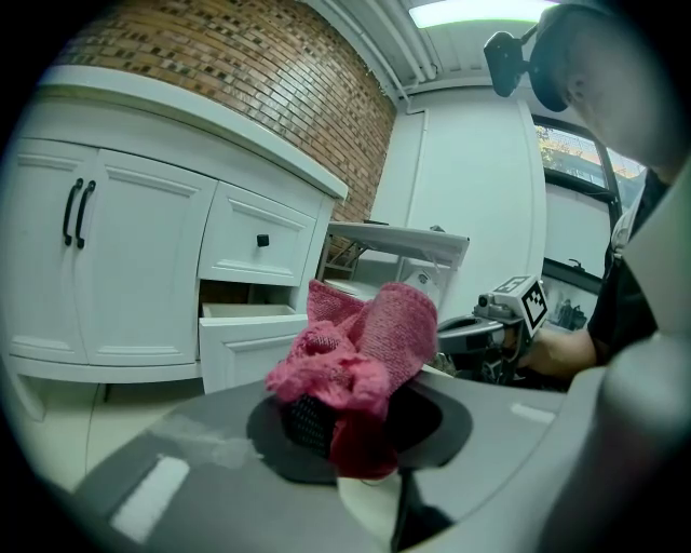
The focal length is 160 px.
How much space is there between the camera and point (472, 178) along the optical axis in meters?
0.944

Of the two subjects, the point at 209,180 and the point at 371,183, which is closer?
the point at 209,180

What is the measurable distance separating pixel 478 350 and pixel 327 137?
1.326 meters

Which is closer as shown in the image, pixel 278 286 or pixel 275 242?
pixel 275 242

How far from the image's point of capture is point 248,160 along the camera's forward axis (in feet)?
0.987

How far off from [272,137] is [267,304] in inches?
23.09

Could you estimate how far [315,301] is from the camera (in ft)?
0.373

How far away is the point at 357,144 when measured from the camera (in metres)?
1.104

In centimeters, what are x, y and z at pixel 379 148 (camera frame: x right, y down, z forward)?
(29.4, -127.0, 130.5)

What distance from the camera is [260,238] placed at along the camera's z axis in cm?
36.9

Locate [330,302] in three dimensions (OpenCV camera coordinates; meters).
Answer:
(-0.013, 0.016, 0.113)

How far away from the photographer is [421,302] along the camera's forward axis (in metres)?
0.080

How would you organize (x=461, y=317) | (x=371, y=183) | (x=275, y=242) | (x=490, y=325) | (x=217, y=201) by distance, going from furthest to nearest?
(x=371, y=183) → (x=275, y=242) → (x=217, y=201) → (x=461, y=317) → (x=490, y=325)

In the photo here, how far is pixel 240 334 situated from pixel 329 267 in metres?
0.959

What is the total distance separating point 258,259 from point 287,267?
93 mm

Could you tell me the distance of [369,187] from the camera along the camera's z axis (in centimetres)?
135.8

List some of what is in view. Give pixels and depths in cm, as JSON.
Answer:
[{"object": "cloth", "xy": [356, 368], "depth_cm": 6.5}]

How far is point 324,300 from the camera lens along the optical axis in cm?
11.3
